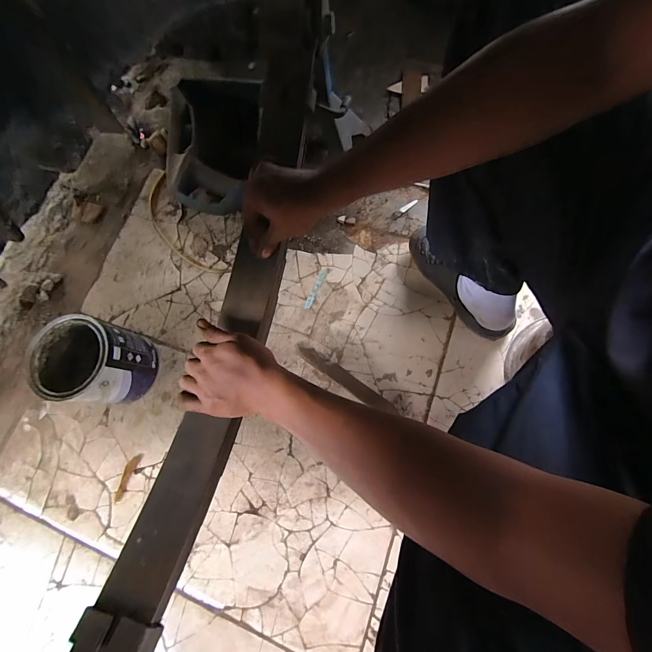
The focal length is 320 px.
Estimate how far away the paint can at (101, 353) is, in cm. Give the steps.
Edges: (28, 360), (159, 361)
Real span ≈ 25.8 cm
Span in pixels = √((159 − 28)² + (361 − 360)²) = 131 px
Distance from the camera = focal length × real span ÷ span in pixels = 320 × 25.8 ÷ 131 = 63.0 cm
